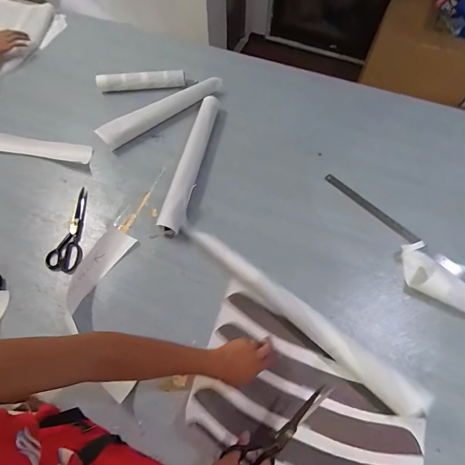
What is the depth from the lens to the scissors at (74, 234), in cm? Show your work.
Edges: (87, 191), (47, 268)
Real span across the view: about 23.2 cm
Span in the image = sqrt((87 - 47)^2 + (268 - 191)^2) = 87 px
Focal length: about 310 px
Distance from the camera = focal length * real span / span in the image = 310 * 23.2 / 87 = 82.7 cm
